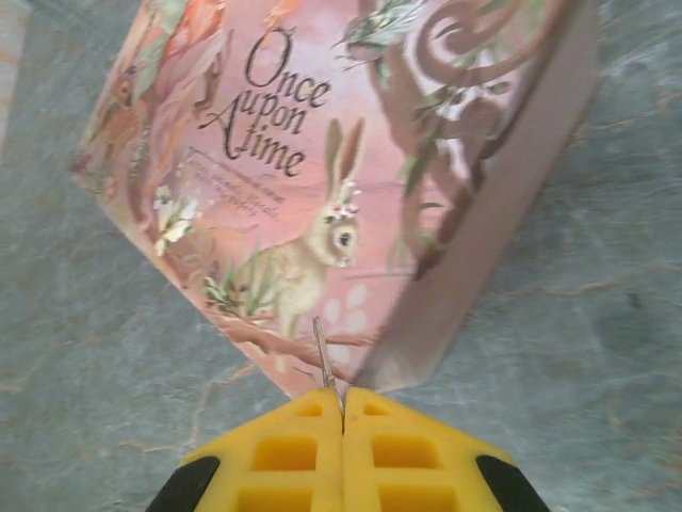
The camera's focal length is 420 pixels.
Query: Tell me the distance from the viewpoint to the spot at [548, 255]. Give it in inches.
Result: 7.3 in
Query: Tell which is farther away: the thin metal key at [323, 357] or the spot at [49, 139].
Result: The spot at [49, 139]
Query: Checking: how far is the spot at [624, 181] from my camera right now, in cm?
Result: 17.4 cm
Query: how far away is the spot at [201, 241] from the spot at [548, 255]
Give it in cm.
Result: 15.4 cm
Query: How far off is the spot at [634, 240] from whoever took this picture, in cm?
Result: 16.8 cm
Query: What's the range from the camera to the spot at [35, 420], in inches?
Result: 16.1 in
